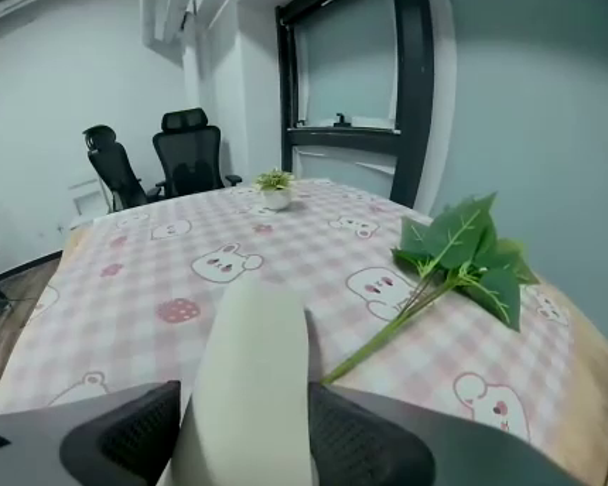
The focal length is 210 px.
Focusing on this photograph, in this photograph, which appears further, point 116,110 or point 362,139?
point 116,110

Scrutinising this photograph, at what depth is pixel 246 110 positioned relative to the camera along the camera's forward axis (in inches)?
47.03

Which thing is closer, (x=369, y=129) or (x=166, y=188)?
(x=369, y=129)

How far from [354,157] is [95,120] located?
2129 millimetres

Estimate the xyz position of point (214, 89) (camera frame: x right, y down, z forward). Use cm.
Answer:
(-68.0, -133.3, 154.4)

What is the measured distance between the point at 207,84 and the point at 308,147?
3.684ft

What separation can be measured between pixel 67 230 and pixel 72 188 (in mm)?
438

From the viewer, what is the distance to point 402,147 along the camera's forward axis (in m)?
0.786

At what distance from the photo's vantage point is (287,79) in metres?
1.206

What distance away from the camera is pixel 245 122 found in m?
1.217

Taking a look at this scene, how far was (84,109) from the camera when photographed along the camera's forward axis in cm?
112.0

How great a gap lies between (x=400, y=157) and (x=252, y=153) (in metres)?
0.895

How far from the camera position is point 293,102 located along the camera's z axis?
1.274 m

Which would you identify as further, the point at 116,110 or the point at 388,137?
the point at 116,110

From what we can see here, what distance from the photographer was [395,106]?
2.784 ft

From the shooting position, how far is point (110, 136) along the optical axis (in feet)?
3.194

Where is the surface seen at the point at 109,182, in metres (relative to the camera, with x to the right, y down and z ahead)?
(-1.404, -0.516, 1.179)

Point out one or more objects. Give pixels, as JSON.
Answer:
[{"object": "checked bench", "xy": [123, 297]}]
